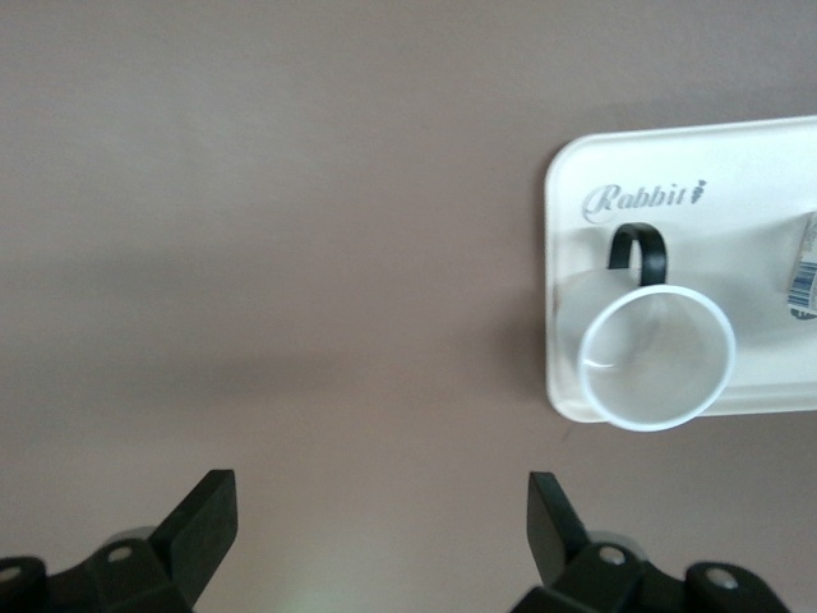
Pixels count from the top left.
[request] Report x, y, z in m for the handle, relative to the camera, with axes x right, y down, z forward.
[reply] (0.144, -0.035, 0.293)
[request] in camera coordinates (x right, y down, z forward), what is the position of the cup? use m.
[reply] (0.182, 0.026, 0.381)
